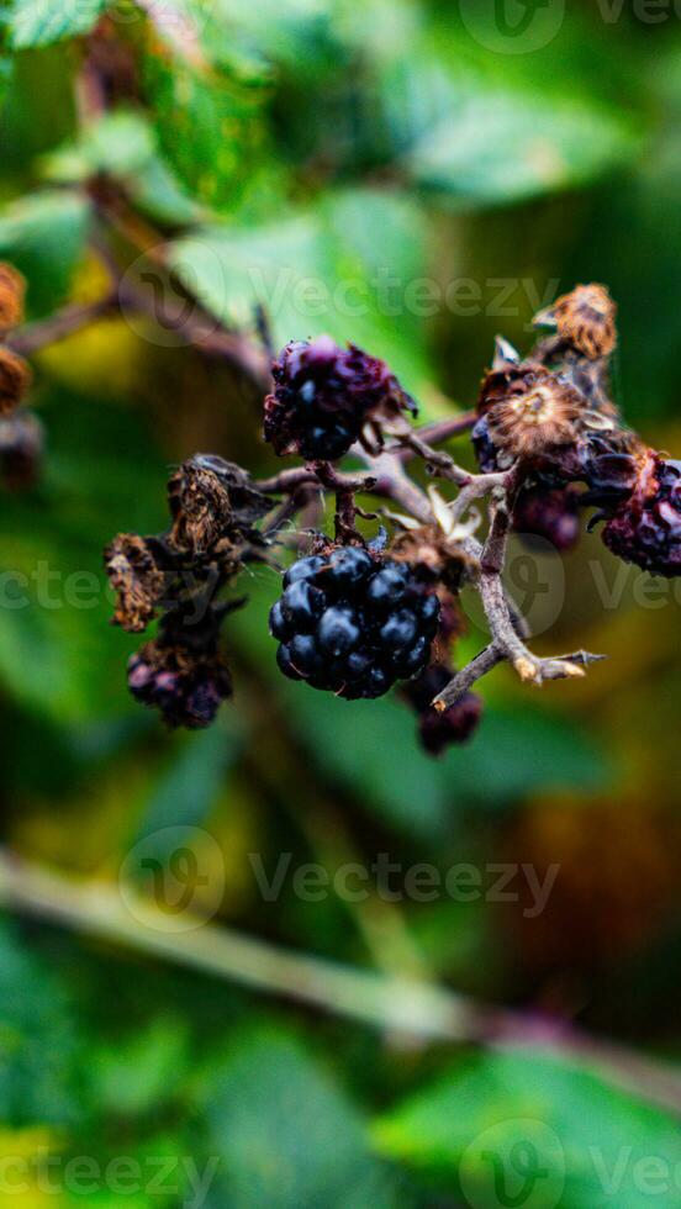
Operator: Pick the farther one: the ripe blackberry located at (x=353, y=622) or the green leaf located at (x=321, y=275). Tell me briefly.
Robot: The green leaf is the more distant one.
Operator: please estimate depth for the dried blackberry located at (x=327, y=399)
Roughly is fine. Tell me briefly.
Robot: That's 7 inches.
